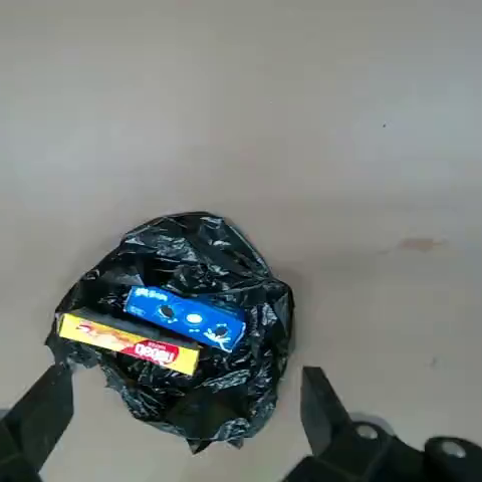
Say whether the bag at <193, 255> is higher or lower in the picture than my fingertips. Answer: Higher
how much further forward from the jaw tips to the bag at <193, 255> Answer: 37.6 cm
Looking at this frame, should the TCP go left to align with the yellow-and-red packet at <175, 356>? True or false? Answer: True
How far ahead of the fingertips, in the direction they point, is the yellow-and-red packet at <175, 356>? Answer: 38.2 cm
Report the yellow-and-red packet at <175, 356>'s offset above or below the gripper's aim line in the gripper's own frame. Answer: Down 15.7 cm
